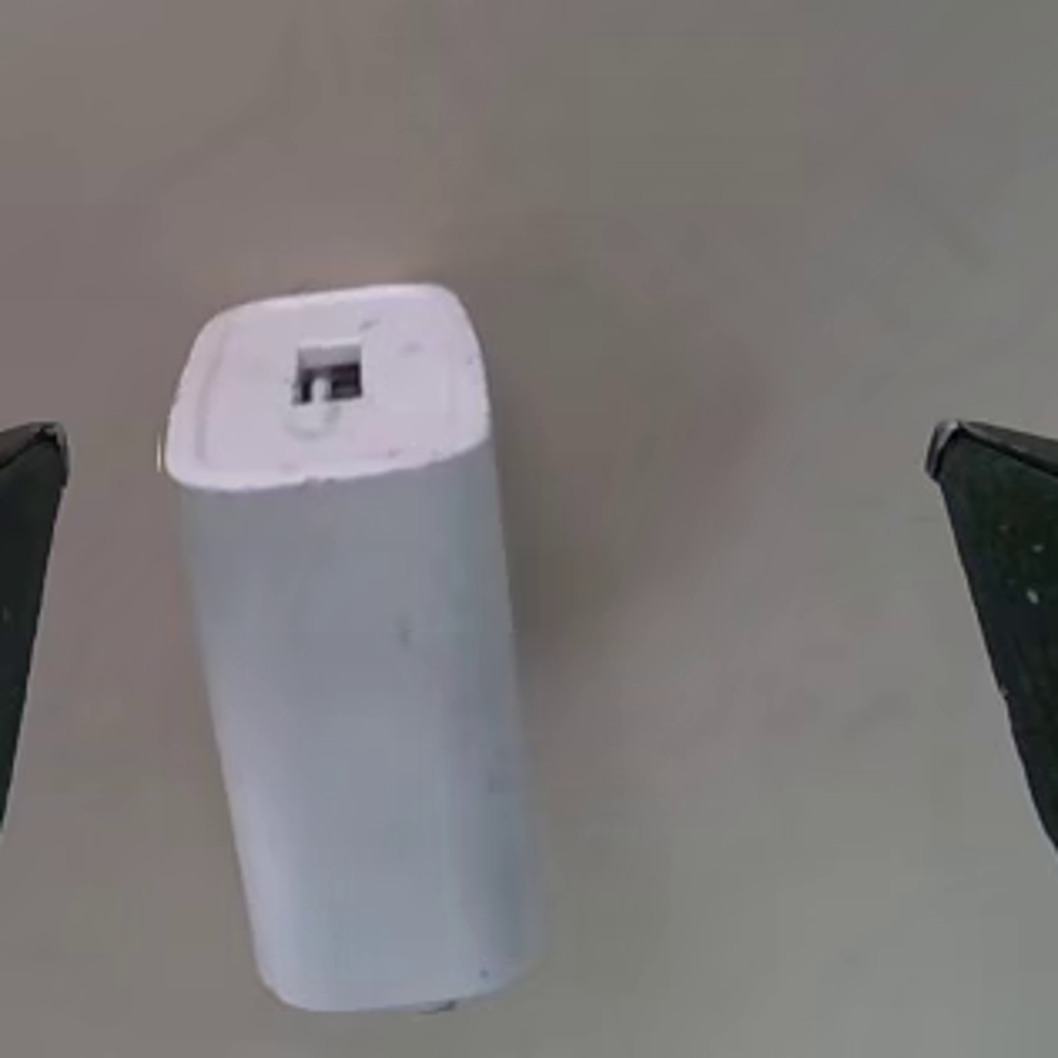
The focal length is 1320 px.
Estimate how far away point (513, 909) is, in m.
0.112
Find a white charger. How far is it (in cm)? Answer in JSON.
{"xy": [346, 641], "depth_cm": 10.1}
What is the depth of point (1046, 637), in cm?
8.8
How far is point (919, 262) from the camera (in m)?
0.123
